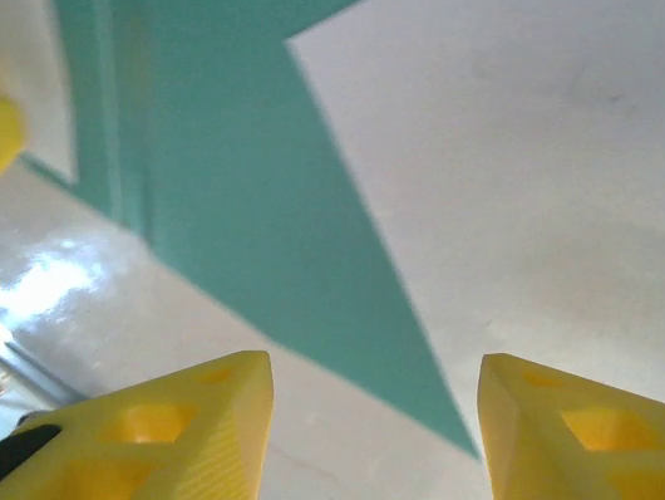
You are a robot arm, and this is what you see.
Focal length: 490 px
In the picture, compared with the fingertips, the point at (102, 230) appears higher.
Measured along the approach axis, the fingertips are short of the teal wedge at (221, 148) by 52 millimetres.
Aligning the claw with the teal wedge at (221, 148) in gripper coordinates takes 40 millimetres left and 26 millimetres up.
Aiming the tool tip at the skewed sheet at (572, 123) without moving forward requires 34 millimetres right and 45 millimetres up.
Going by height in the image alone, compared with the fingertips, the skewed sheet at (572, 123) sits higher.
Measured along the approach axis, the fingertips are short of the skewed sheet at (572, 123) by 14 millimetres.
